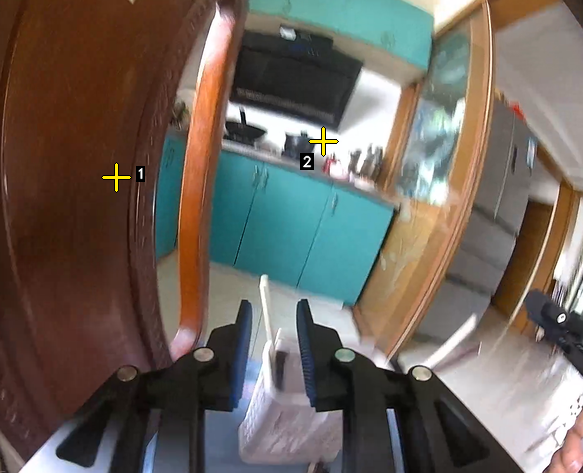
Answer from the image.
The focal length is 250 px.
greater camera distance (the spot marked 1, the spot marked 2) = spot marked 2
